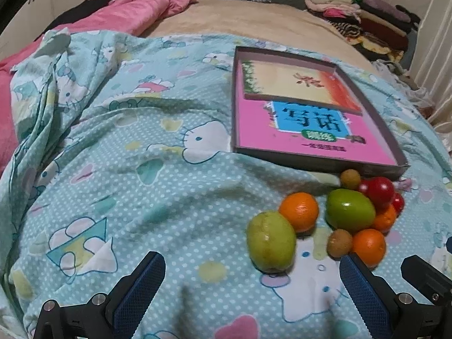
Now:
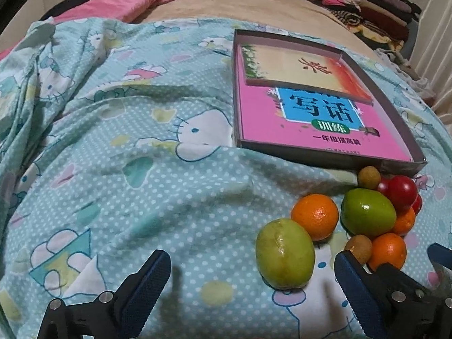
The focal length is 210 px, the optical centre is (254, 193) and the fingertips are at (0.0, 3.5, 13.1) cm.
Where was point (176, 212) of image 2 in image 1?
[181, 203]
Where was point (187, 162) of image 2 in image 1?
[191, 164]
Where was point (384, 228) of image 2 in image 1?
[364, 224]
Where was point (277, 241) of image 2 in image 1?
[262, 227]
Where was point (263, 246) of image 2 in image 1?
[251, 233]
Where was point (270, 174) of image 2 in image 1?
[260, 175]
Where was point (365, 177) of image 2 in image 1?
[345, 179]
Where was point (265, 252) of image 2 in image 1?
[253, 238]
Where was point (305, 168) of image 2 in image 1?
[291, 170]
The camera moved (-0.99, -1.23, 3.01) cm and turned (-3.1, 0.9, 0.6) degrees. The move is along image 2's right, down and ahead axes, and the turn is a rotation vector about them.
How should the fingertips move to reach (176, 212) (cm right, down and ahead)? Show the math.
Match in image 1: (181, 203)
Lens distortion: small
Without the rotation = (181, 203) rotated by (3.1, -0.9, -0.6) degrees = (177, 192)
Parallax in y = 192 - 212 = -20 px
Pixels from centre = 192 - 193 = -1 px
Depth = (focal length * move down - pixels from centre * move ahead) / parallax = (210 * (-1.23) - (-1) * 3.01) / (-20) = (-258.3 - (-3.01)) / (-20) = -255.29 / (-20) = 12.8 cm
Right of the camera: about -5.0 cm
Down from the camera: about 1.2 cm
Offset = (right, down, depth) - fingertips = (-5.0, 1.2, 12.8) - (0.0, 3.5, 13.1) = (-5.0, -2.3, -0.3) cm
If I closed now, would that point be between the fingertips? no
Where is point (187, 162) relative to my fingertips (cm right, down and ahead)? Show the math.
Match in image 1: (191, 164)
Lens distortion: small
Without the rotation = (191, 164) rotated by (3.1, -0.9, -0.6) degrees = (186, 153)
Parallax in y = 153 - 162 = -9 px, too small to triangulate
Depth by eye: about 14.9 cm
Right of the camera: about -5.0 cm
Down from the camera: about -2.3 cm
Offset = (right, down, depth) - fingertips = (-5.0, -2.3, 14.9) - (0.0, 3.5, 13.1) = (-5.0, -5.8, 1.8) cm
If I closed now, would that point be between the fingertips? no
